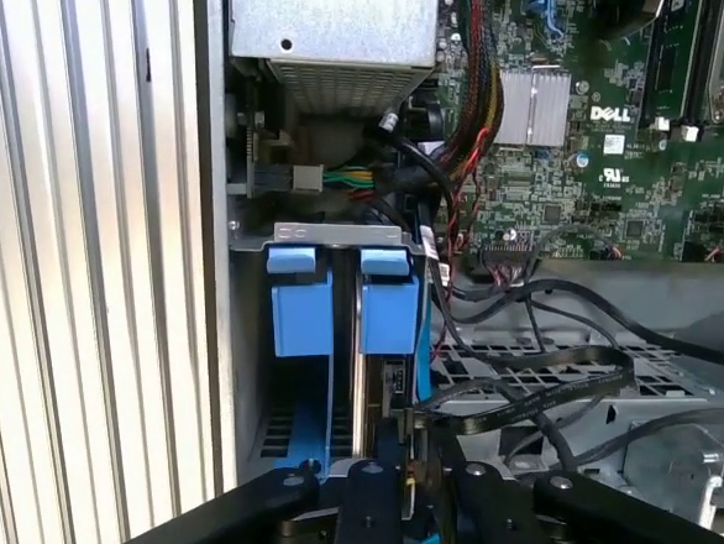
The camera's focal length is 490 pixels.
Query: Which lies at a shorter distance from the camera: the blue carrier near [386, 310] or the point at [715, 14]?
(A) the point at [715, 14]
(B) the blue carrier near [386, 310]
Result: (B) the blue carrier near [386, 310]
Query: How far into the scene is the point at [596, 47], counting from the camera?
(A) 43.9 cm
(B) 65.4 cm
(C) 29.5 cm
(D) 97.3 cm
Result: (C) 29.5 cm
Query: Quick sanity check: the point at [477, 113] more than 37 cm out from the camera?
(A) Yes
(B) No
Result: (B) No
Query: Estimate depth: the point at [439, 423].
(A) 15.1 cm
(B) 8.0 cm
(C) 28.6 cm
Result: (A) 15.1 cm
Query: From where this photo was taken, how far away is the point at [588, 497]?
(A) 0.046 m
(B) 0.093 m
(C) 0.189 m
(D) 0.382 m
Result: (B) 0.093 m
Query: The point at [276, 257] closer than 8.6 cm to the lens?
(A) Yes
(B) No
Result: (B) No
